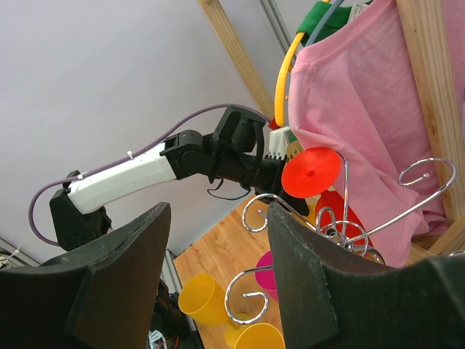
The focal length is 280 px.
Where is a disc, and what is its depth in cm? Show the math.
Position in the image: (314, 170)
Edges: (284, 189), (338, 155)
Span in pixels = √((338 − 284)² + (189 − 155)²) = 64 px
Real span ≈ 7.5 cm
Depth = focal length × real span ÷ span in pixels = 280 × 7.5 ÷ 64 = 32.8 cm
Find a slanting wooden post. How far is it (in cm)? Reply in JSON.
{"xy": [422, 18], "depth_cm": 32.4}
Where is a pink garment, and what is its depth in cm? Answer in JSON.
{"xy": [354, 103], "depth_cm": 35.1}
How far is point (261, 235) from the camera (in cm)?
80.6
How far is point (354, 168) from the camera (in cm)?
35.7
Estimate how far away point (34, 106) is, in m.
0.71
